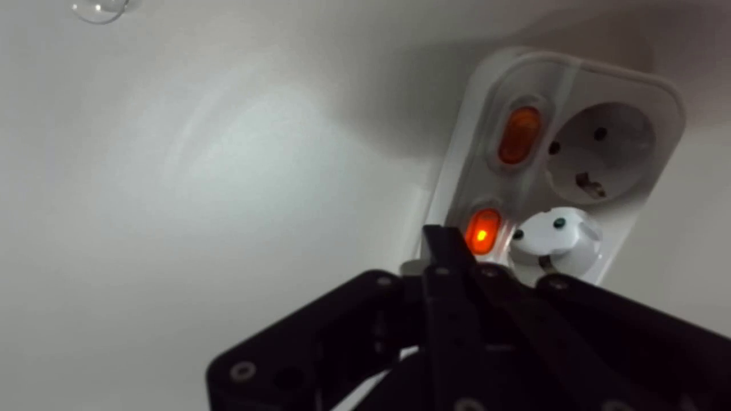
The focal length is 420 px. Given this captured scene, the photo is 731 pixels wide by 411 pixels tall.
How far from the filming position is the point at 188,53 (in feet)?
0.594

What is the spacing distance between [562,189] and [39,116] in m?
0.234

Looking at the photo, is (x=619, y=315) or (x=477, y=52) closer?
(x=619, y=315)

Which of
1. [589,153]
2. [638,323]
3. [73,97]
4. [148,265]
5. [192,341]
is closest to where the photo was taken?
[638,323]

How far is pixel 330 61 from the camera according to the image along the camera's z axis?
0.598 feet

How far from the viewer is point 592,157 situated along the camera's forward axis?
0.170 m

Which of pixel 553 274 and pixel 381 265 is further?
pixel 381 265

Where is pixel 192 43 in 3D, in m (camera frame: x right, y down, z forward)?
(-0.075, -0.070, 0.179)

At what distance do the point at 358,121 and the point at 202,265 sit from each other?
119 mm

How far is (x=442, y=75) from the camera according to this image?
18.3 centimetres

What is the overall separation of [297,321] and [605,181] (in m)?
0.134

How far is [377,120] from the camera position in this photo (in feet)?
0.632

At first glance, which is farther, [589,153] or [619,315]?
[589,153]

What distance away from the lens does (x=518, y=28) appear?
6.93 inches

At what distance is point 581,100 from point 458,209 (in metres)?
0.057

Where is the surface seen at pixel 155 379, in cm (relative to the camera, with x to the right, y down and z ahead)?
(-13.9, 11.3, 27.5)

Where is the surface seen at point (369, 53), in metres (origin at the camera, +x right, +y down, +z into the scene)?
(0.001, -0.066, 0.180)

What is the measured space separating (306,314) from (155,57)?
143 mm

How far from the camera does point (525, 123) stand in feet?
0.484

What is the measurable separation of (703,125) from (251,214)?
22.1 cm

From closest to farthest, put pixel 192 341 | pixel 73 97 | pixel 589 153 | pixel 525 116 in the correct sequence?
pixel 525 116 → pixel 589 153 → pixel 73 97 → pixel 192 341

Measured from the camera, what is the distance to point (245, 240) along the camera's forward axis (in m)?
0.224

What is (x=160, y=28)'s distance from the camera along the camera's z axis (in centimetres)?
17.7
